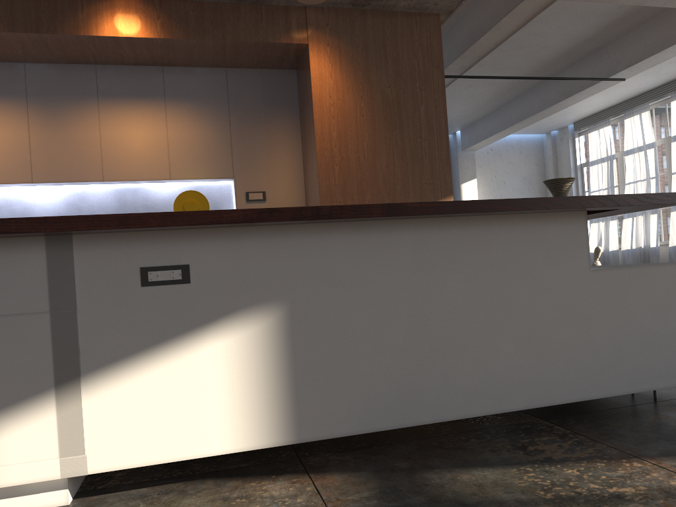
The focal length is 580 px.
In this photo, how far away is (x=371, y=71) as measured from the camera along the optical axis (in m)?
4.47

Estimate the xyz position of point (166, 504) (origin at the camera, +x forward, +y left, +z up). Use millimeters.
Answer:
(1928, 649, -784)

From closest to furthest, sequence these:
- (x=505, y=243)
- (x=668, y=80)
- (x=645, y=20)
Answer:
(x=505, y=243) → (x=645, y=20) → (x=668, y=80)

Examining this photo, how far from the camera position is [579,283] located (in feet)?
8.13

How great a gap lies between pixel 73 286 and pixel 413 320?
121cm

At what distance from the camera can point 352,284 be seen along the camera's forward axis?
2.21 meters

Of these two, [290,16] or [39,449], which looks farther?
[290,16]

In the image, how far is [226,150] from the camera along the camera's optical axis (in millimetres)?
4702

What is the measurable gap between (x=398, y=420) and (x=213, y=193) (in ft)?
10.6

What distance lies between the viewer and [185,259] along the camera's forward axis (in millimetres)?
2050

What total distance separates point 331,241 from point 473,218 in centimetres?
59

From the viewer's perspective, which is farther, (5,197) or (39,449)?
(5,197)

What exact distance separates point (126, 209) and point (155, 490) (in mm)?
3151

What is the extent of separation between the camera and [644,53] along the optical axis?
8.41 metres

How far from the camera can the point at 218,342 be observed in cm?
207

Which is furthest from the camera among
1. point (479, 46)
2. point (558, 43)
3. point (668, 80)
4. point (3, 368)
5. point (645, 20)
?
point (668, 80)

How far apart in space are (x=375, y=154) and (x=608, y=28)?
5.88 metres

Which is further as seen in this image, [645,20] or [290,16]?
[645,20]

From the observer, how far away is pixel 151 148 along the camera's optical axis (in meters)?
4.55

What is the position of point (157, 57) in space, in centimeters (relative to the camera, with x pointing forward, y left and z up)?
(441, 155, 157)

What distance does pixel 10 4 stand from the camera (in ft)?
12.5

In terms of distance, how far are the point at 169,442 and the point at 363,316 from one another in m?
0.82

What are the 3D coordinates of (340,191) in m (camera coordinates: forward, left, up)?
(4.38, 0.16, 0.56)
